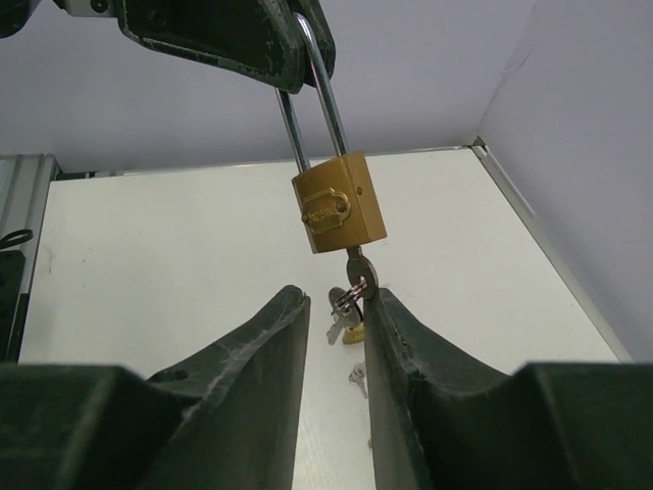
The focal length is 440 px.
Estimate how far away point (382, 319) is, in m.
0.11
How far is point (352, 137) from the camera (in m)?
0.79
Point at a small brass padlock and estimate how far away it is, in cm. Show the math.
Position in the image: (340, 211)
Edge pixels: (326, 163), (350, 246)
Size in pixels = sqrt((350 - 326)^2 + (246 - 163)^2) = 86 px
Physical size ≈ 2.5 cm
Distance = focal length * physical size / size in pixels = 440 * 2.5 / 86 = 12.8 cm
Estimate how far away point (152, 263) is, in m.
0.57
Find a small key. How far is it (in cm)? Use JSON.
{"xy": [352, 377], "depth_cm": 50.3}
